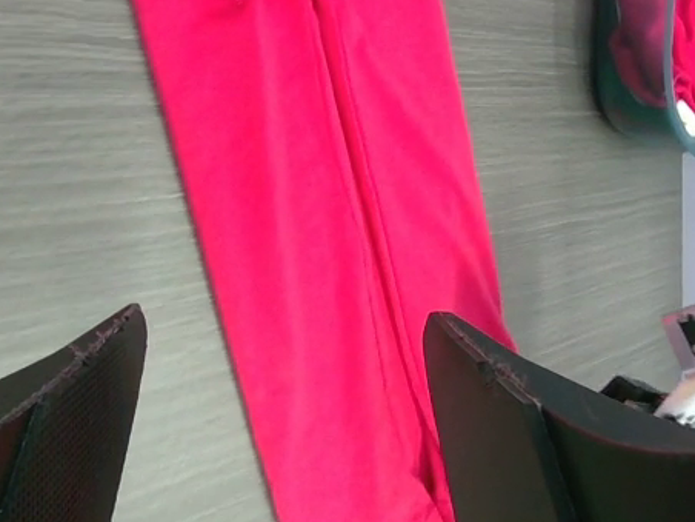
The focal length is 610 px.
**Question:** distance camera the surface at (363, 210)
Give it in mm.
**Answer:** 372

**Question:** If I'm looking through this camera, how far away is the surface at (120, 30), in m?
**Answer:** 0.274

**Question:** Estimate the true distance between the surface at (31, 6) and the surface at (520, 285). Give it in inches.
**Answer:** 15.0

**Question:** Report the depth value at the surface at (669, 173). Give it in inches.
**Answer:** 24.9

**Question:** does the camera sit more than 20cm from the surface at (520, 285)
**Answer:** Yes.

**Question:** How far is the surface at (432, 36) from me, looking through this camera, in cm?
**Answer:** 39.8

